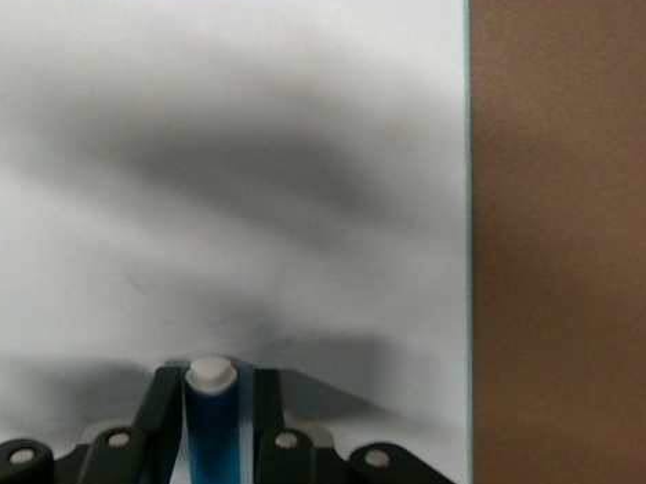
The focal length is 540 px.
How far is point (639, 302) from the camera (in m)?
0.158
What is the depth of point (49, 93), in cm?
14.7
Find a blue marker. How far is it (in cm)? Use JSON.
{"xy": [211, 379], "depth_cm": 15.2}
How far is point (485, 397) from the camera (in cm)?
16.6
